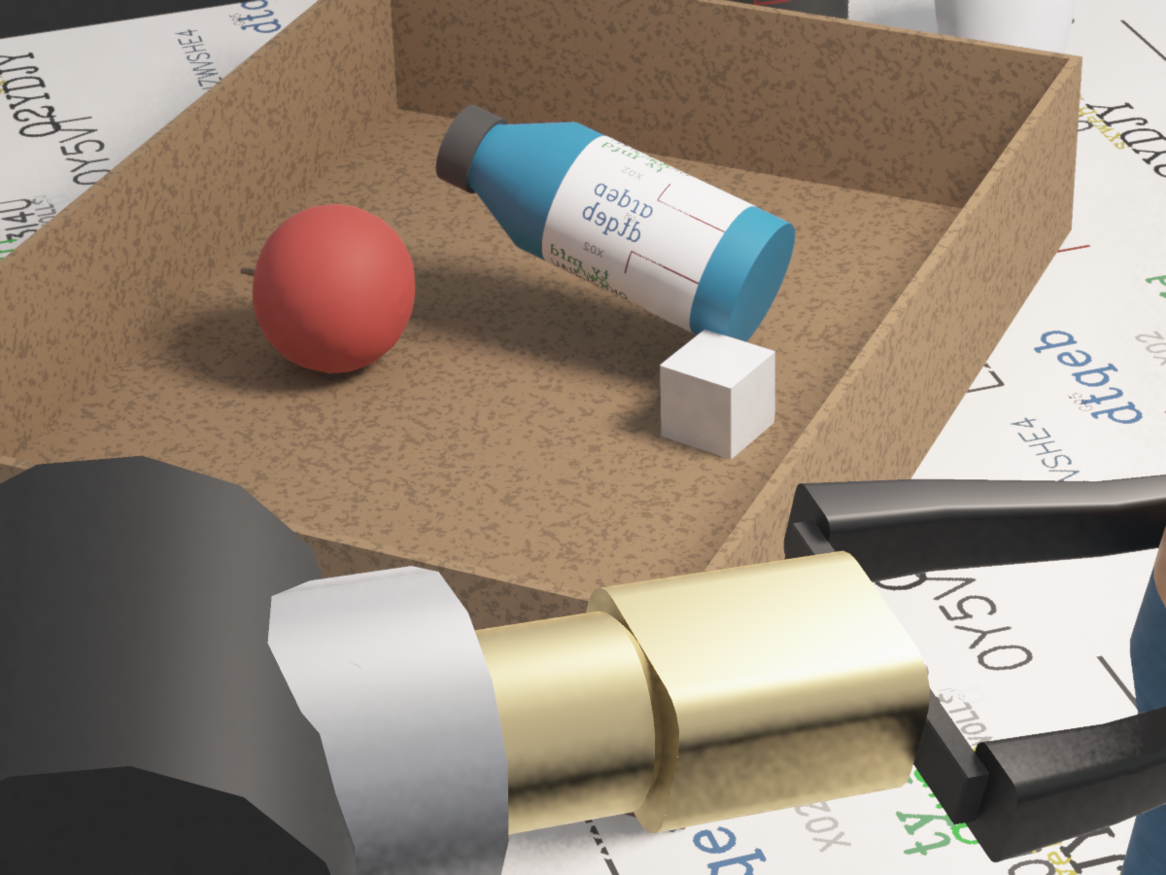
How distant is the block located at (717, 394) from the bottle located at (623, 220)?
Answer:
Around 0.075 meters.
does the spot at (417, 245) sit closer to the lens than the spot at (899, 569) does
Answer:
no
Compute the depth of the bottle located at (623, 220) in camera coordinates.
Answer:
Depth: 1.103 meters.
